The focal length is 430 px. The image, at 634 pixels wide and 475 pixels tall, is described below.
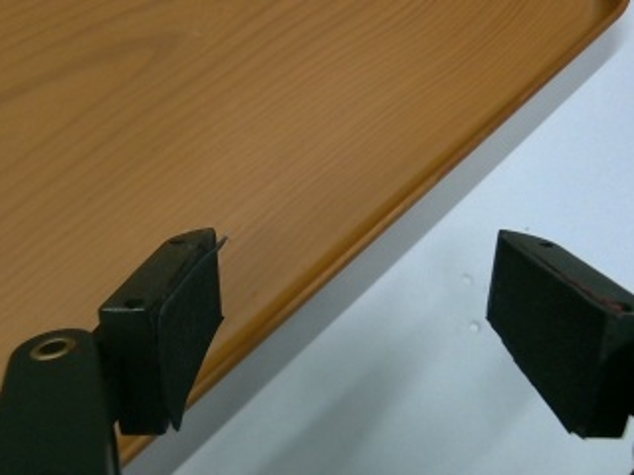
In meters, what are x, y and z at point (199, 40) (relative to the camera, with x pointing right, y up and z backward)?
(-0.049, 0.082, -0.176)

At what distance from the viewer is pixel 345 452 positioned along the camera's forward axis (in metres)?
0.119

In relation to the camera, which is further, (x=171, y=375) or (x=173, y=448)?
(x=173, y=448)

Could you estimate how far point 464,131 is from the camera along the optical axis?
0.530 ft

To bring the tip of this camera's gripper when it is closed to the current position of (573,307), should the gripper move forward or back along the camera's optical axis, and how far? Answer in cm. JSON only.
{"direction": "back", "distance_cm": 3.9}

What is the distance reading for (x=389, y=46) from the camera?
7.00 inches

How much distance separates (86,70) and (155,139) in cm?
4.6

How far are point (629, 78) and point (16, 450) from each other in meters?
0.227

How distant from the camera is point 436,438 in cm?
12.1

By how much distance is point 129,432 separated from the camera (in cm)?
7.1

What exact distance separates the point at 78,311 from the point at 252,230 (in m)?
0.059

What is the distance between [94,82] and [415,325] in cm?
15.0

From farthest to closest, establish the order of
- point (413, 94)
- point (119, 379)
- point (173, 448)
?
point (413, 94) > point (173, 448) > point (119, 379)

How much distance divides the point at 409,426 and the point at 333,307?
4.0 cm

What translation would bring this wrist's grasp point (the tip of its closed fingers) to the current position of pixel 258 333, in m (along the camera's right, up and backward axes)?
(-0.027, -0.022, -0.013)

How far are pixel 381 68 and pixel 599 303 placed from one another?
0.132m

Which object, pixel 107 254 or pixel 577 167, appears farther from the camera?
pixel 577 167

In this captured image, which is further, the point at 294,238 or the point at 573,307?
the point at 294,238

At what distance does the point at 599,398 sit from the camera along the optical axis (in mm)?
70

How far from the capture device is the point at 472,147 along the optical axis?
6.06 inches

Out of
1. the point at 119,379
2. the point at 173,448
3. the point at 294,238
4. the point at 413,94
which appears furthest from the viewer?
the point at 413,94

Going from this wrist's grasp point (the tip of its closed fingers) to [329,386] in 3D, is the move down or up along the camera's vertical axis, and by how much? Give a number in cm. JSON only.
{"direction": "down", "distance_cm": 3.7}

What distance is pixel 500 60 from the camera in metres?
0.176

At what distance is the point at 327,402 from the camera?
0.407 feet

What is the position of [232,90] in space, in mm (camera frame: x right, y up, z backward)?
(-33, 57, -166)

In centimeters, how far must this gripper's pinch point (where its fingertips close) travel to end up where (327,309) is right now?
2.8

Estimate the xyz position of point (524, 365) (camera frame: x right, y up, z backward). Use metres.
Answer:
(0.043, -0.026, -0.089)
